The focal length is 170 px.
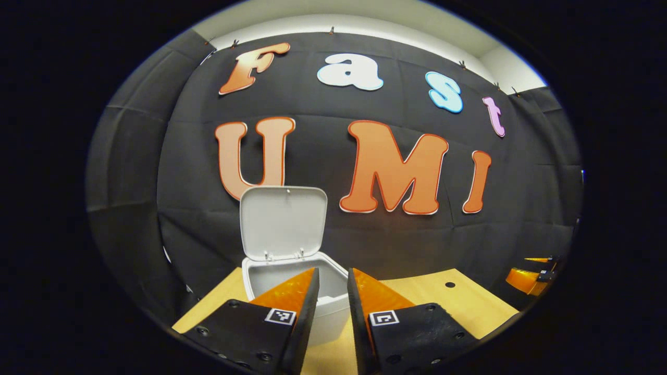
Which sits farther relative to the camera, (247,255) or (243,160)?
(243,160)

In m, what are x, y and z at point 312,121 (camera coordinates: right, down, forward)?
(-0.068, -0.258, 0.487)

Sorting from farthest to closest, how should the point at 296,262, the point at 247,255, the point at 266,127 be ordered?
the point at 266,127
the point at 296,262
the point at 247,255

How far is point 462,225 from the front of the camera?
56.1 cm

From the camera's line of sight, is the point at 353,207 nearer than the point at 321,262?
No

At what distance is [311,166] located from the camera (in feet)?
1.641

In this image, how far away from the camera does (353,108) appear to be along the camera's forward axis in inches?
19.18

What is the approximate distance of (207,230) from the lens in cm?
51.8

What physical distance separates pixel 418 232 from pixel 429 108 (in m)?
0.549

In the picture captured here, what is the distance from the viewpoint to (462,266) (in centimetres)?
59.9

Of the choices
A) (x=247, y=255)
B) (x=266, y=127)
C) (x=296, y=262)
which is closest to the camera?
(x=247, y=255)

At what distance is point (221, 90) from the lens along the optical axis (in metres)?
0.449

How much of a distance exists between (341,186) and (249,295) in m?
0.410

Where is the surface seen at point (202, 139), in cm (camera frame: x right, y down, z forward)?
(-51.0, -23.5, 47.2)

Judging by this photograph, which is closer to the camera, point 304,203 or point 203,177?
point 304,203

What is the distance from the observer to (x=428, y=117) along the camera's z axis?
0.499 m

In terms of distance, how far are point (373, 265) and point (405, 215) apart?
0.246 metres

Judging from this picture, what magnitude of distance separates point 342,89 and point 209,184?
0.623m

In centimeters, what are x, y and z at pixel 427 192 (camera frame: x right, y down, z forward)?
(32.9, 0.3, 52.1)

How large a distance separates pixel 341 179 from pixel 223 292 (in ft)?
2.201

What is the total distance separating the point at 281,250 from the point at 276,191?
174 mm

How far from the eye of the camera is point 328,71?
46.3 centimetres

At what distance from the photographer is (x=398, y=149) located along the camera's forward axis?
1.644 feet
